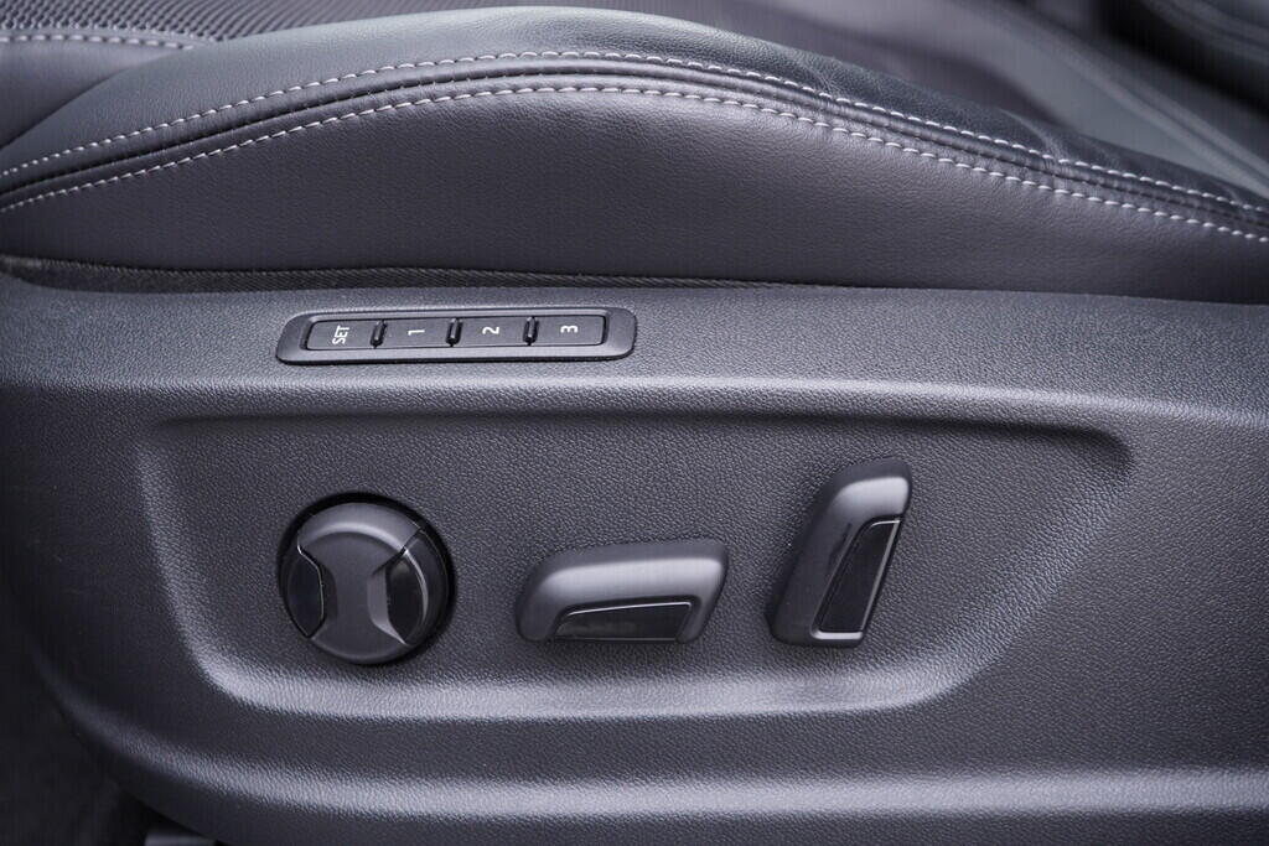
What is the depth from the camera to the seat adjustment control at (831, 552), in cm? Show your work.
Opposite edges: (873, 461), (810, 646)
Real size parallel to the image plane ≈ 5.1 cm
Apparent size = √((873 − 810)² + (646 − 461)²) = 195 px
Focal length ≈ 1270 px
Depth = focal length × real size ÷ apparent size = 1270 × 5.1 ÷ 195 = 33.2 cm
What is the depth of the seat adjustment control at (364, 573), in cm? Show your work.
Opposite edges: (278, 581), (450, 581)
Real size parallel to the image plane ≈ 4.7 cm
Apparent size = 450 − 278 = 172 px
Depth = focal length × real size ÷ apparent size = 1270 × 4.7 ÷ 172 = 34.7 cm
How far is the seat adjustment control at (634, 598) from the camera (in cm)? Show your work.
Opposite edges: (521, 591), (721, 591)
Real size parallel to the image plane ≈ 5.3 cm
Apparent size = 721 − 521 = 200 px
Depth = focal length × real size ÷ apparent size = 1270 × 5.3 ÷ 200 = 33.7 cm
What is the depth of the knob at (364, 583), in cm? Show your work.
Opposite edges: (278, 581), (450, 581)
Real size parallel to the image plane ≈ 4.7 cm
Apparent size = 450 − 278 = 172 px
Depth = focal length × real size ÷ apparent size = 1270 × 4.7 ÷ 172 = 34.7 cm
